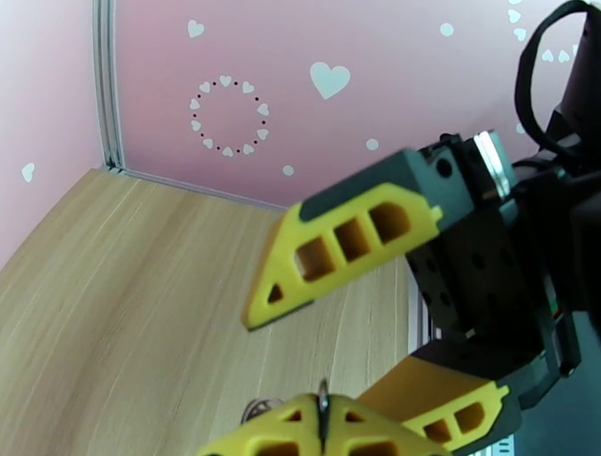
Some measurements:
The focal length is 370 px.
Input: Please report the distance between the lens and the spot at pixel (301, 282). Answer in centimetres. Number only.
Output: 9.8
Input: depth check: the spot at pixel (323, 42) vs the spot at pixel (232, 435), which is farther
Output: spot at pixel (323, 42)
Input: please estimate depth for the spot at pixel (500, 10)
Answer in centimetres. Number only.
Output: 45.3
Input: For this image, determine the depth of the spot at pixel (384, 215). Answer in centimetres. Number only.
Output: 10.1
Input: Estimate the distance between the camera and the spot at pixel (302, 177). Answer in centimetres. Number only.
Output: 73.8
